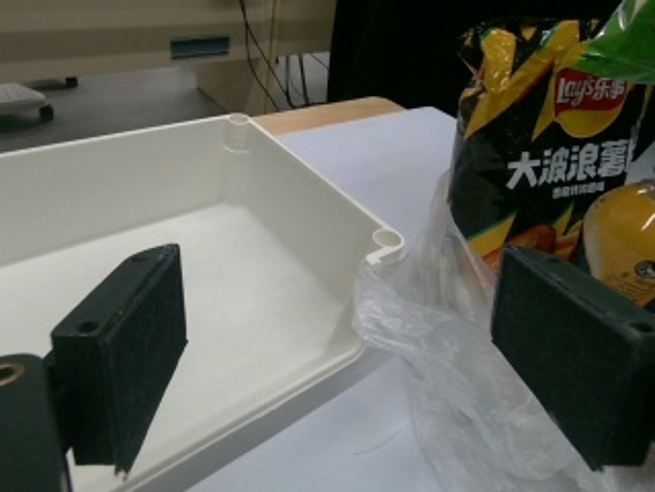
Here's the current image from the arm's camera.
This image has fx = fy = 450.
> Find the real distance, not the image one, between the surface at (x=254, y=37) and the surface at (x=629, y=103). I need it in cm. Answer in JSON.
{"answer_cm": 147.6}
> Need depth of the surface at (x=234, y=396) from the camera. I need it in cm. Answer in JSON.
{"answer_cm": 25.2}
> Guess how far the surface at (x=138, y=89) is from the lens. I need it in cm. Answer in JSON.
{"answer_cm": 197.5}
